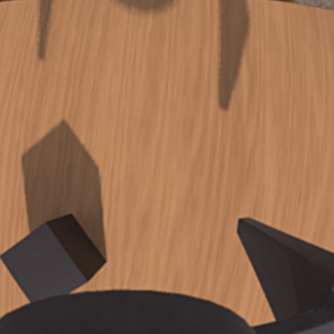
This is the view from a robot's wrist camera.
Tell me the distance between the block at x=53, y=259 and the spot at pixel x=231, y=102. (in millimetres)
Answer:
134mm
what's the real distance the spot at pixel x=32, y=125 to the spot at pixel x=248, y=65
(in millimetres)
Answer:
146mm
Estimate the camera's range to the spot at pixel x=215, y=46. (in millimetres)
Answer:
179mm
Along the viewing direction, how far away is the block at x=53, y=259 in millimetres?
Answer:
144mm
